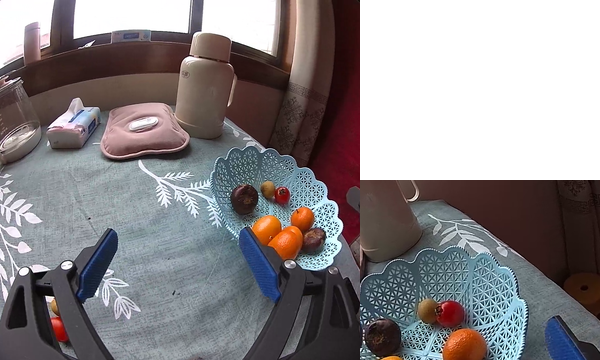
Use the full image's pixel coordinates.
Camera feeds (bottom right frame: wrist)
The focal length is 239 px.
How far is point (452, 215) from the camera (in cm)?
48.7
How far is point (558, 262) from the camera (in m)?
1.016
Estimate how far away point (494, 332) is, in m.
0.208
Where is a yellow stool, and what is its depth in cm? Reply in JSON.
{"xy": [586, 289], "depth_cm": 89.1}
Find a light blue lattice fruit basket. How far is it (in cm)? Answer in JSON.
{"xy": [484, 271], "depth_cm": 24.0}
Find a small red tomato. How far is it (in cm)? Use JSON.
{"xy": [451, 312], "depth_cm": 23.7}
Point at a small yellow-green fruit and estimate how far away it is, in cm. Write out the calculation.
Pixel: (428, 309)
Edge pixels: (425, 323), (429, 298)
Apparent size = sqrt((429 - 425)**2 + (323 - 298)**2) = 25 px
Actual size ~ 2.8 cm
Distance from the camera = focal length * actual size / apparent size = 239 * 2.8 / 25 = 26.8 cm
